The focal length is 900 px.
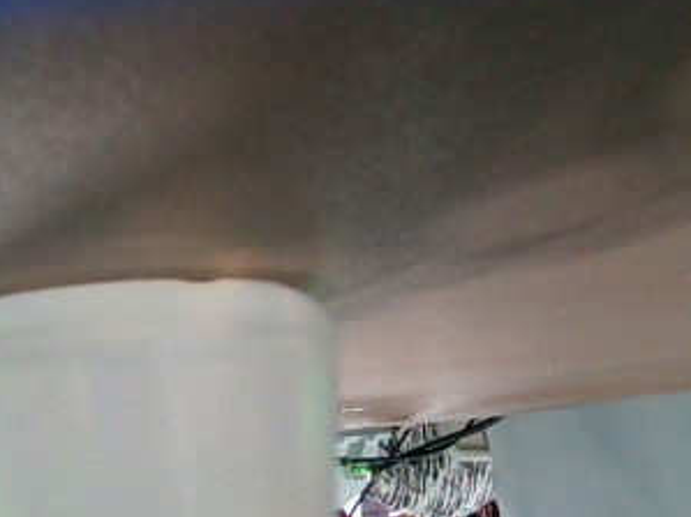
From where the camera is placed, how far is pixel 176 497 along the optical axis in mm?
112

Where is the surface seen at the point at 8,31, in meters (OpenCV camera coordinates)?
(-0.020, -0.013, 0.050)

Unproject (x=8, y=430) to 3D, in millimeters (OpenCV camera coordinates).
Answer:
(-43, 22, 109)

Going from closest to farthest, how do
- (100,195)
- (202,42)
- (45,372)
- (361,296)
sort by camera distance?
(202,42)
(100,195)
(45,372)
(361,296)

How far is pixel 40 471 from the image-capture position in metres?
0.108

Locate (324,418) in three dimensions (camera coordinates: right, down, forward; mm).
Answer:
(-3, 24, 137)

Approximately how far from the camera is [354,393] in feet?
1.310

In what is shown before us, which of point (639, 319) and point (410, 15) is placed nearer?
point (410, 15)

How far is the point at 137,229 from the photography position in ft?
0.312

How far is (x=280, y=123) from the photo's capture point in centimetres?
7.1

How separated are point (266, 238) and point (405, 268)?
1.28 inches

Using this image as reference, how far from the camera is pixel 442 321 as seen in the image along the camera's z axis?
0.629ft

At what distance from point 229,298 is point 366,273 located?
0.072ft

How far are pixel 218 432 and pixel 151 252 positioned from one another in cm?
2.7

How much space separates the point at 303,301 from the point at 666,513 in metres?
1.813

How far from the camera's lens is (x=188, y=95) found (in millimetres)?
63

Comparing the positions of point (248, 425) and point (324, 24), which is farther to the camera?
point (248, 425)

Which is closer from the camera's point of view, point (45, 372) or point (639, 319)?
point (45, 372)

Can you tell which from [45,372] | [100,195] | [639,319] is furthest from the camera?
[639,319]

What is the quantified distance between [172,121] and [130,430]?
56 millimetres

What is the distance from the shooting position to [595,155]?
0.093 meters

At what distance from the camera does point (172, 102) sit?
0.064 meters

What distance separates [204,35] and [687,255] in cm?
11.7
